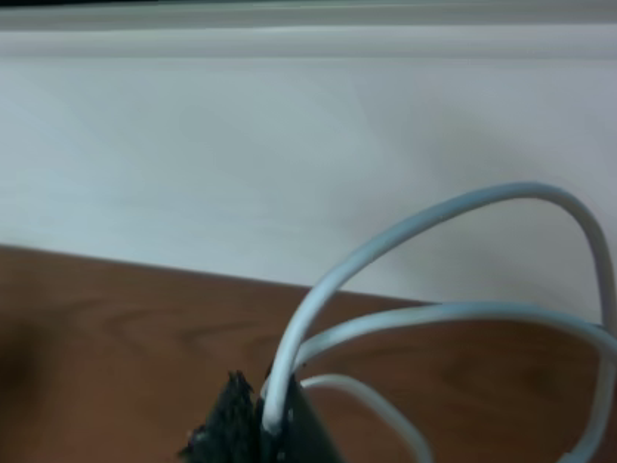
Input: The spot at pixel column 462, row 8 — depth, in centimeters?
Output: 38.0
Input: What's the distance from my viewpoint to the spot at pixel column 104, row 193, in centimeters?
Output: 57.5
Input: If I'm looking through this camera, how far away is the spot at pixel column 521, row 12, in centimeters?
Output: 37.0
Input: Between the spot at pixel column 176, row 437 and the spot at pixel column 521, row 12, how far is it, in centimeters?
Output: 53.6
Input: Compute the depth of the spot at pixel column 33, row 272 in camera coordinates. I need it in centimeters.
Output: 70.3
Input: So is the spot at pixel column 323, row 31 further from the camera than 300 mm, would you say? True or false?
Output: True
